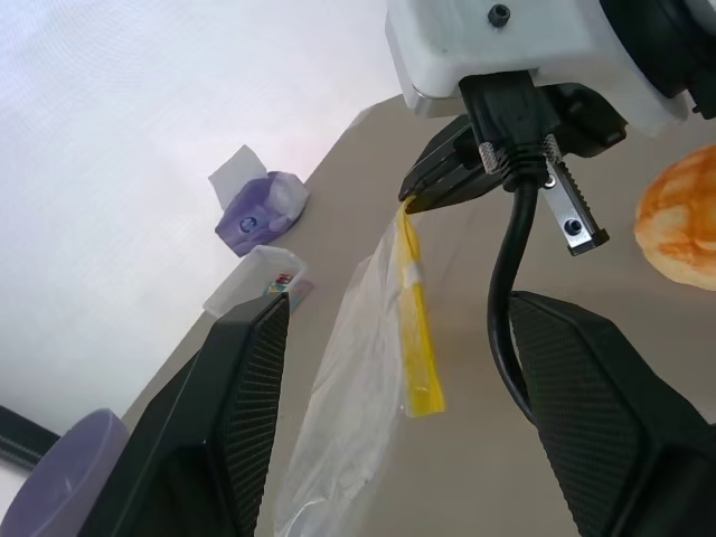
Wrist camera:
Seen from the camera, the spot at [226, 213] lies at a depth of 0.689 metres.
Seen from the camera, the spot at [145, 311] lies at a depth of 0.813 metres.
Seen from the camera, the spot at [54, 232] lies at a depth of 0.728 metres.
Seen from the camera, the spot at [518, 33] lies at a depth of 0.109 metres.
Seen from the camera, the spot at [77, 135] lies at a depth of 0.732 metres.
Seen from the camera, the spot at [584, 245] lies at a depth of 0.144 metres.
